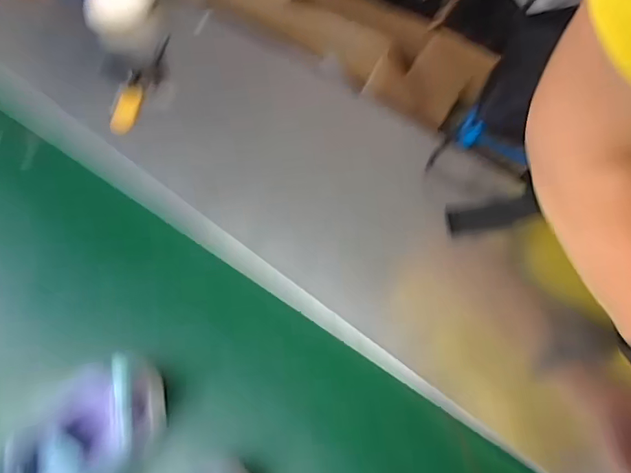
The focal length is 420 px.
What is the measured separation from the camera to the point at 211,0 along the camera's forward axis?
3.127 ft

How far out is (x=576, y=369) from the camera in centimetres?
41.4

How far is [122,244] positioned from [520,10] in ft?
3.754

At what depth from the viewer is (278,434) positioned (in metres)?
0.435

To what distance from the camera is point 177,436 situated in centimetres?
43.2

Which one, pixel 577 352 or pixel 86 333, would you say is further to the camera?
pixel 86 333

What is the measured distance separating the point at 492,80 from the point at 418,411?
600 mm

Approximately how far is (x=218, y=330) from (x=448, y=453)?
277 millimetres

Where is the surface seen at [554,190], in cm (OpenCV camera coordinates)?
(15.8, -3.0, 27.5)

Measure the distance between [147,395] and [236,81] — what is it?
366 mm

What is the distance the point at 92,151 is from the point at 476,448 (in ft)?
1.687

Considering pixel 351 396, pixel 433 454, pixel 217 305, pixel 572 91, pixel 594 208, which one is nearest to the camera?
pixel 572 91

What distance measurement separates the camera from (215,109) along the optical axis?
51.5cm

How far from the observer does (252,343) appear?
0.495 meters

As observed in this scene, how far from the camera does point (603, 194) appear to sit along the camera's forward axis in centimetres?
26.3

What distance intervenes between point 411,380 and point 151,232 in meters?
0.338

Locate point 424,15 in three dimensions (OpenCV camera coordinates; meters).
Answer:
(0.306, -0.619, 1.173)

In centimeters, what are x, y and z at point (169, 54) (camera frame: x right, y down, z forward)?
(-17.8, -22.3, 52.3)

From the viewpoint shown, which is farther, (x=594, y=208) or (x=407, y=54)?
(x=407, y=54)

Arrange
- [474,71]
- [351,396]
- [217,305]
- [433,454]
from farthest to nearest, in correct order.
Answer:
[474,71], [217,305], [351,396], [433,454]

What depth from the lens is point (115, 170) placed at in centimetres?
47.4

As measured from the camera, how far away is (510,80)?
2.440ft
